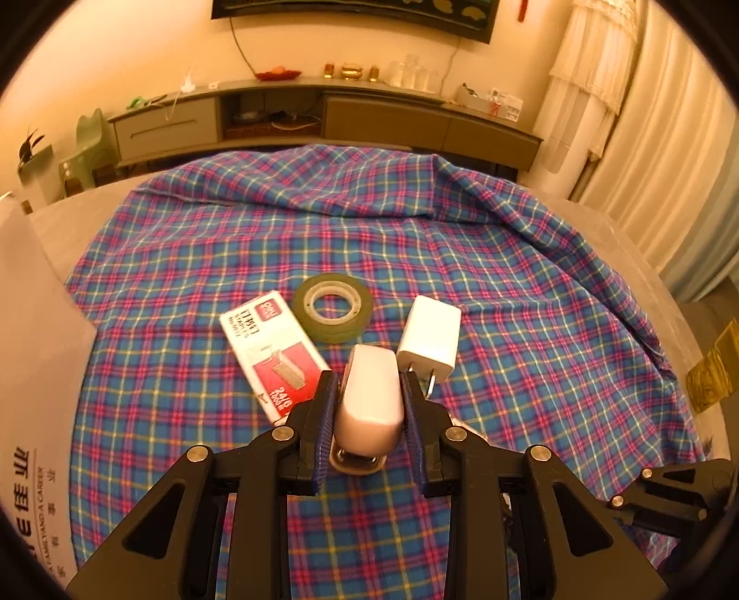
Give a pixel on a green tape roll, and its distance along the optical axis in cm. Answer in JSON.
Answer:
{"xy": [334, 307], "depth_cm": 17.4}

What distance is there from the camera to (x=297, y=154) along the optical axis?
0.912 ft

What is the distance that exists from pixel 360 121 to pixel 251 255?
46.09 inches

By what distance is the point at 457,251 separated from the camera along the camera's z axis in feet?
0.756

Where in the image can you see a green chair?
(88,143)

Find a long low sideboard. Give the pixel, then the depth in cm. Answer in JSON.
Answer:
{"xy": [370, 116], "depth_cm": 105.0}

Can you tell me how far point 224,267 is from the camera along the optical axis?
187mm

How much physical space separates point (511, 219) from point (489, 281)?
64 millimetres

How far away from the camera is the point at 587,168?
1.224 m

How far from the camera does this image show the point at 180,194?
224mm

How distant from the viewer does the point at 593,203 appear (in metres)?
1.277

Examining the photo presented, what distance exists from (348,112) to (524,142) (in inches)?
37.06

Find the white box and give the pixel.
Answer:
(37, 369)

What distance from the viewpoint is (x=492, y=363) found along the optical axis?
6.52 inches

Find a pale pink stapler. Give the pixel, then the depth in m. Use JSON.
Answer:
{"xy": [370, 402], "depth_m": 0.100}

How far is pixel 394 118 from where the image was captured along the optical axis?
3.508 ft

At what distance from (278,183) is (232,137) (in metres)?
1.198

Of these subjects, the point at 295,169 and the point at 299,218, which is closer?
the point at 299,218

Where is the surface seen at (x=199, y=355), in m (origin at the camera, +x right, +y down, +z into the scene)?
(-0.096, 0.028, 0.142)

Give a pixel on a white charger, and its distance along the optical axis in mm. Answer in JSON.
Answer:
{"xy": [430, 339], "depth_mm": 148}

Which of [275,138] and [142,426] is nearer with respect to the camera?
[142,426]

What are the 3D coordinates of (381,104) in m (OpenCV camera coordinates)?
(0.066, -0.872, 1.010)

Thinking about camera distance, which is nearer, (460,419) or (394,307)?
(460,419)
